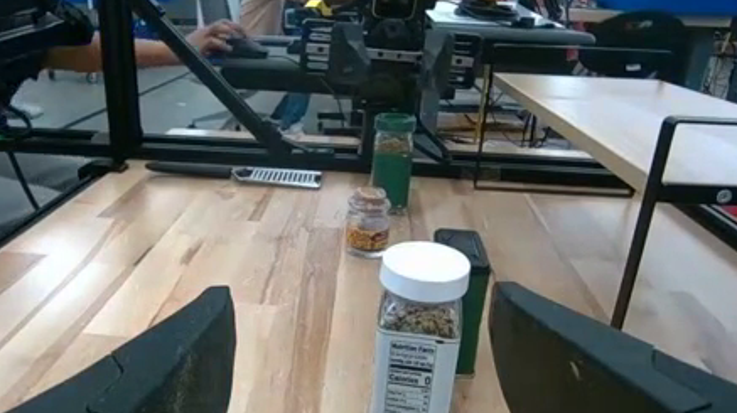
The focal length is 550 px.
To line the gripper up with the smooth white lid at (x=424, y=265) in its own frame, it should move 42 mm right and 64 mm down.
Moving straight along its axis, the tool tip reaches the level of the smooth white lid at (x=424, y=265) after 153 mm.
